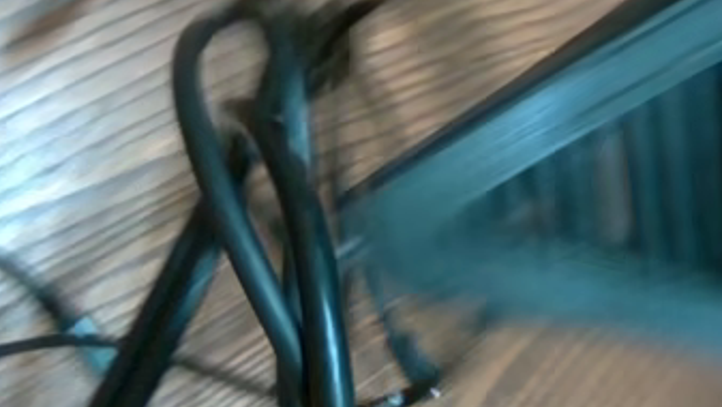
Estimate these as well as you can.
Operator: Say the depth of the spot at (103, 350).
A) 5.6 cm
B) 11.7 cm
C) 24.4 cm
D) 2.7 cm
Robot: C)
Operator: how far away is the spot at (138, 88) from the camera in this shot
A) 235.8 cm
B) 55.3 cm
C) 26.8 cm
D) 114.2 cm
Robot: C)
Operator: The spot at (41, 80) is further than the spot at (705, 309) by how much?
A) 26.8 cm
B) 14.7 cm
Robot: B)
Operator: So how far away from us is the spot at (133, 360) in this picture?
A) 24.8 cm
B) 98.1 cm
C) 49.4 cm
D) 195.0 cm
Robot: A)
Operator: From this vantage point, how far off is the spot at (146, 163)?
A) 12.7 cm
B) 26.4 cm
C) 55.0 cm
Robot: B)
